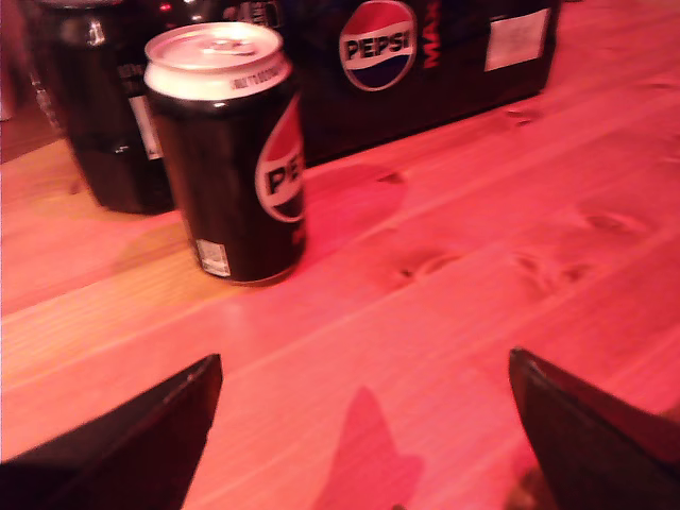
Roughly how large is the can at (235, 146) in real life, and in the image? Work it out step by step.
True span ≈ 12.2 cm
Edge pixels: (205, 23), (269, 279)
Apparent span = √((269 − 205)² + (279 − 23)²) = 264 px
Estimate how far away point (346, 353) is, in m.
0.223
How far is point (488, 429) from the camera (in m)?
0.195
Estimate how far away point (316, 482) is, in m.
0.180
